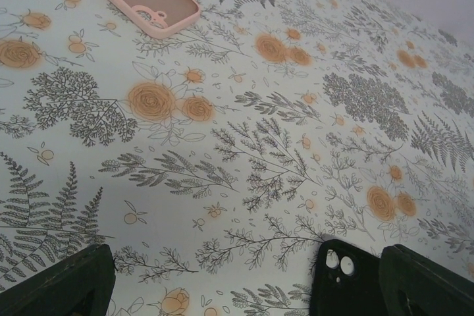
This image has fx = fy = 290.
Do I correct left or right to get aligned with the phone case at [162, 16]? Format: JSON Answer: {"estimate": "left"}
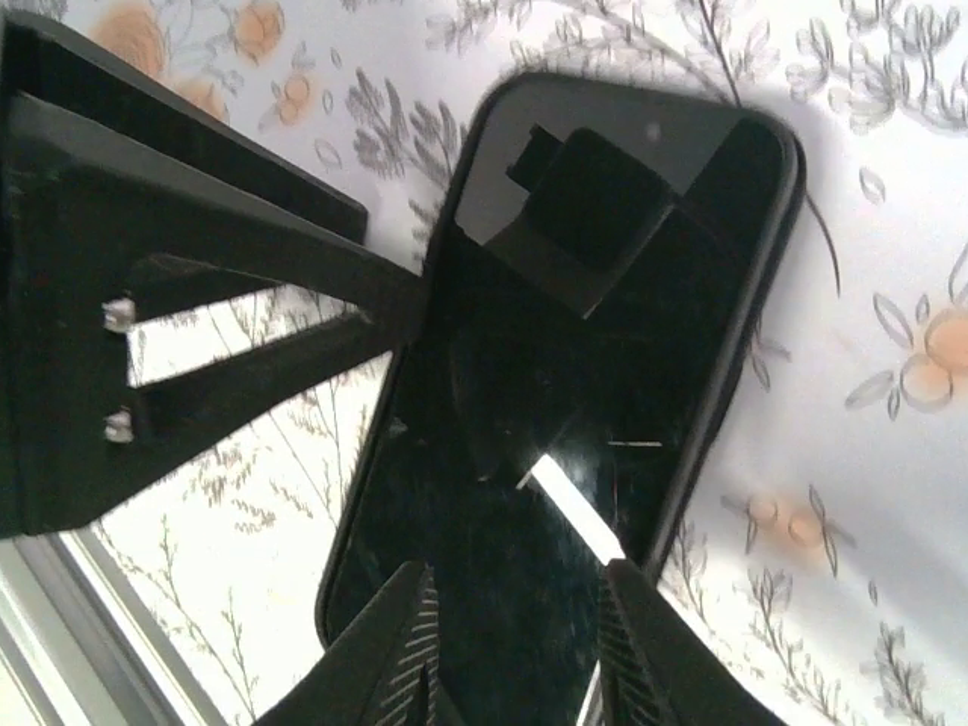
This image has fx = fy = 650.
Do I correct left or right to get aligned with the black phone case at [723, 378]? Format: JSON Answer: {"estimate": "right"}
